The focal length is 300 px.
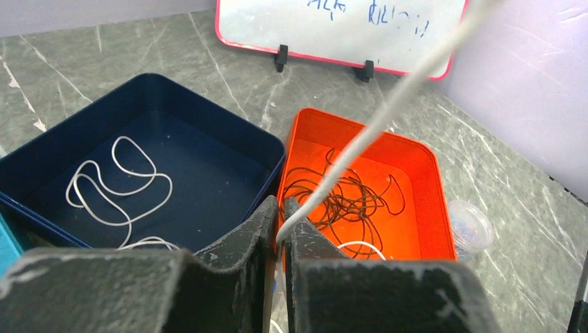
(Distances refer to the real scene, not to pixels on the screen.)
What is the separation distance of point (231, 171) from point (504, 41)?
0.543 m

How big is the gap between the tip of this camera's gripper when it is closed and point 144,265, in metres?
0.116

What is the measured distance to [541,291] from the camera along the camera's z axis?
0.364 metres

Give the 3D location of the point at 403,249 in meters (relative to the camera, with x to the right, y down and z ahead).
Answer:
(0.128, 0.094, 0.345)

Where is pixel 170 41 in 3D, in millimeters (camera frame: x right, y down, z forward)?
(-191, -198, 462)

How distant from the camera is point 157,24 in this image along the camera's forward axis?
48.0cm

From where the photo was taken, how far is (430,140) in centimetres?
49.1

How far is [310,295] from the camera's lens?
0.104 ft

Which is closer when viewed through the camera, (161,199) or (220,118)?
(161,199)

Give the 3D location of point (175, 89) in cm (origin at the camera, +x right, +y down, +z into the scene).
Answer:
(-13.2, -8.9, 33.4)

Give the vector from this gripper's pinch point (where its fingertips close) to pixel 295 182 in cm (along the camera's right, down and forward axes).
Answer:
(0.9, 0.0, 20.8)

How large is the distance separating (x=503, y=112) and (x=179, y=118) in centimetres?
59.3

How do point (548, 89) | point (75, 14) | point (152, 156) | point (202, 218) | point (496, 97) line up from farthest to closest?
1. point (496, 97)
2. point (548, 89)
3. point (75, 14)
4. point (152, 156)
5. point (202, 218)

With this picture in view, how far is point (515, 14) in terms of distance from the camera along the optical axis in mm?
508

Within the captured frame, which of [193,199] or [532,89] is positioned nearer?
[193,199]

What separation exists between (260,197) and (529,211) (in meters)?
0.427

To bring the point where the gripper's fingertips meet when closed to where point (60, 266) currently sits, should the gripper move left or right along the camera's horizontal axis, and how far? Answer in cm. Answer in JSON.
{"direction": "left", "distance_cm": 2.0}

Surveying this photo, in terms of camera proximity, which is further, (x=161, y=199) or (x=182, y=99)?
(x=182, y=99)

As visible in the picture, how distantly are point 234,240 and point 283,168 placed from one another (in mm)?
220

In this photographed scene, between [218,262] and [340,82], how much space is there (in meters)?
0.490

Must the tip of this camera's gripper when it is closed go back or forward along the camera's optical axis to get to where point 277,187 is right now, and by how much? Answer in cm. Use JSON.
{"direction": "forward", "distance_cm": 17.5}

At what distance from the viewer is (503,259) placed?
37.9cm

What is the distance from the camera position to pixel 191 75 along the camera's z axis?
0.429 m

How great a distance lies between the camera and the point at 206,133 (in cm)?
36.6

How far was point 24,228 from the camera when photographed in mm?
246

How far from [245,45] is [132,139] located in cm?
23.4

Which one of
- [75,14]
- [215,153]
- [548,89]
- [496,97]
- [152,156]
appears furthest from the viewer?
[496,97]
